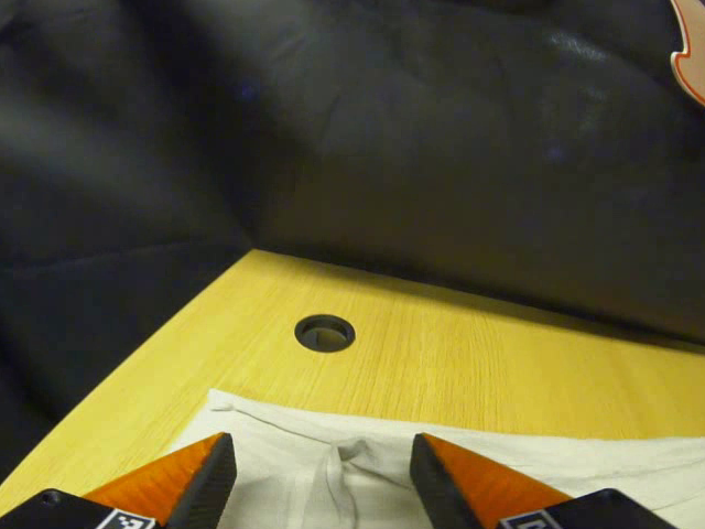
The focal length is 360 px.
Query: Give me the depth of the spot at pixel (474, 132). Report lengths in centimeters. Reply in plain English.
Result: Looking through the camera, the spot at pixel (474, 132) is about 26.8 centimeters away.
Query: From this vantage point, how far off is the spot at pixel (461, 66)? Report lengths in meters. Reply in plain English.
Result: From the viewpoint of this photo, the spot at pixel (461, 66) is 0.234 meters away.
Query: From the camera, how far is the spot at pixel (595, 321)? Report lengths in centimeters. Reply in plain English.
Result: The distance between the lens and the spot at pixel (595, 321) is 34.9 centimeters.
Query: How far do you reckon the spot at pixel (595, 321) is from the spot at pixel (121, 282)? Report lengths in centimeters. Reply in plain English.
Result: The segment joining the spot at pixel (595, 321) and the spot at pixel (121, 282) has a length of 58.1 centimeters.
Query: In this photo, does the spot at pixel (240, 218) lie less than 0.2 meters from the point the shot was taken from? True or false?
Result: False
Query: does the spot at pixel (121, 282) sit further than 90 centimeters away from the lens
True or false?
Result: False
